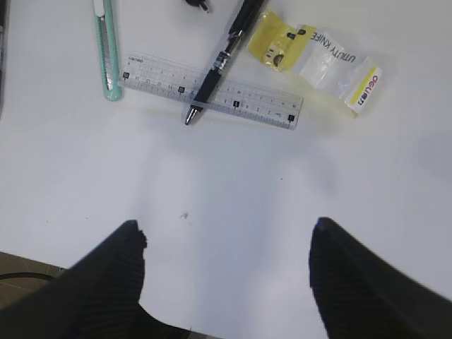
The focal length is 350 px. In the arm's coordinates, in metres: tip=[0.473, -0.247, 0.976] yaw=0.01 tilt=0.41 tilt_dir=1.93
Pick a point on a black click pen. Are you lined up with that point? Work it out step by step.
Black click pen: pixel (250, 10)
Spot straight below the gripper: (251, 176)
Error right in the picture ≈ -0.001 m
Error up in the picture ≈ 0.147 m
Picture right, in the arm's axes = (cos(yaw), sin(yaw)) = (cos(0.01), sin(0.01)) = (1.000, 0.010)
Picture up, in the arm's axes = (-sin(yaw), cos(yaw)) = (-0.010, 1.000)
Move = error right * picture right + error up * picture up = -0.001 * (1.000, 0.010) + 0.147 * (-0.010, 1.000) = (-0.002, 0.147) m
New position = tip + move = (0.473, -0.247) + (-0.002, 0.147) = (0.471, -0.100) m
Distance to move = sqrt((-0.002)^2 + 0.147^2) = 0.147 m
Lined up (within 0.02 m)? 0.147 >= 0.02, so no
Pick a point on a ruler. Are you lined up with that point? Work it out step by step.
Ruler: pixel (151, 74)
Spot straight below the gripper: (251, 176)
Error right in the picture ≈ -0.087 m
Error up in the picture ≈ 0.091 m
Picture right, in the arm's axes = (cos(yaw), sin(yaw)) = (cos(0.01), sin(0.01)) = (1.000, 0.010)
Picture up, in the arm's axes = (-sin(yaw), cos(yaw)) = (-0.010, 1.000)
Move = error right * picture right + error up * picture up = -0.087 * (1.000, 0.010) + 0.091 * (-0.010, 1.000) = (-0.088, 0.090) m
New position = tip + move = (0.473, -0.247) + (-0.088, 0.090) = (0.385, -0.157) m
Distance to move = sqrt((-0.088)^2 + 0.090^2) = 0.126 m
Lined up (within 0.02 m)? 0.126 >= 0.02, so no
